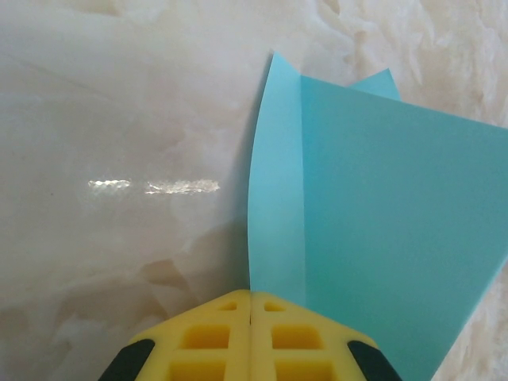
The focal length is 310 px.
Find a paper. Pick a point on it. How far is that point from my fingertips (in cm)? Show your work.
Where the fingertips would meet: pixel (251, 307), depth: about 9.4 cm
Paper: pixel (392, 250), depth: about 9.4 cm
Forward = object depth - fingertip depth = 9.4 - 9.4 = 0.0 cm
Right of the fingertips: about 4.3 cm
Down from the fingertips: about -1.7 cm
Distance = sqrt(forward^2 + right^2 + down^2) = sqrt(0.0^2 + 4.3^2 + (-1.7)^2) = 4.6 cm
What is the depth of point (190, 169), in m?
0.092
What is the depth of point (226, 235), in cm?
10.0
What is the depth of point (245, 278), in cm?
10.6
